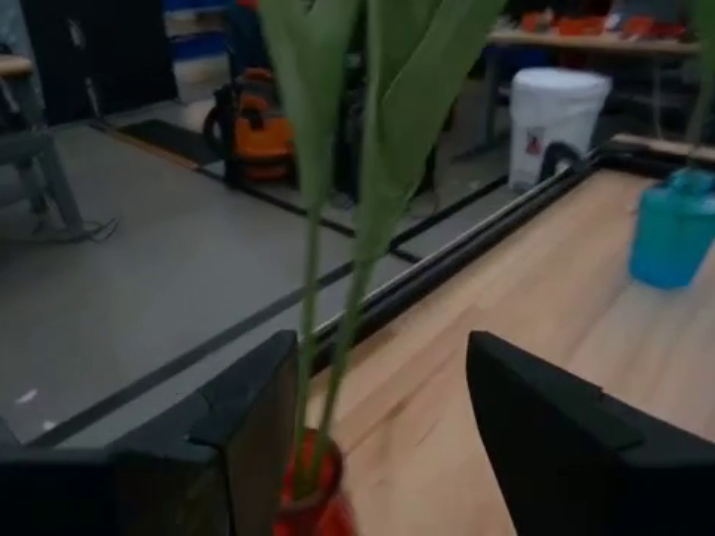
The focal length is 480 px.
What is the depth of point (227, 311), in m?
1.840
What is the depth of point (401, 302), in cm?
41.7
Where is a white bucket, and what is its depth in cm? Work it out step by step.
Position in the image: (559, 96)
Edge pixels: (513, 128), (593, 128)
Size in pixels = 593 - 513 = 80 px
Actual size ~ 37.1 cm
Depth = focal length * actual size / size in pixels = 480 * 37.1 / 80 = 222.6 cm
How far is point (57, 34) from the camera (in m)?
3.730
